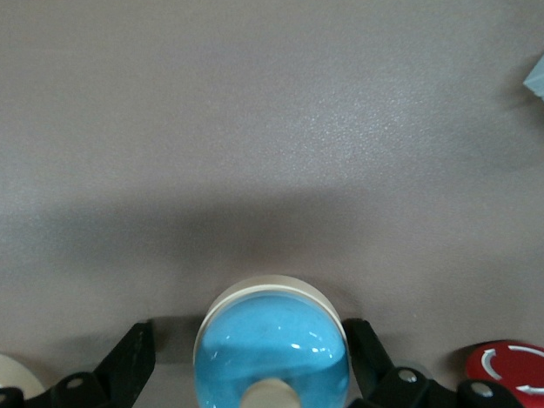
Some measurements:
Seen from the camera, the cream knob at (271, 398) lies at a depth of 11 cm.
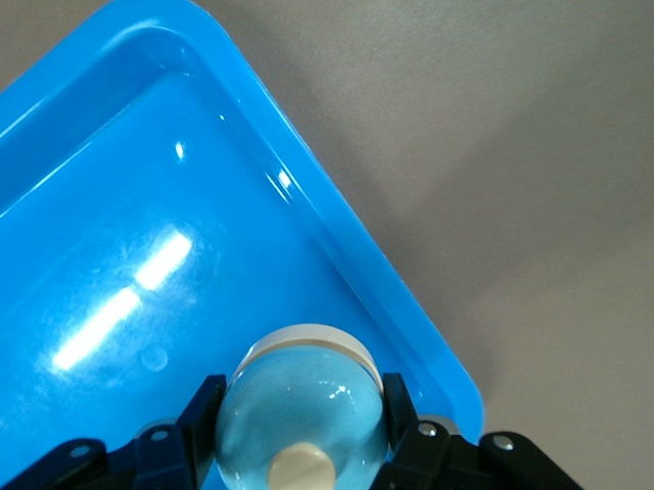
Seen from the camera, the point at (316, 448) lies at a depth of 11 cm.
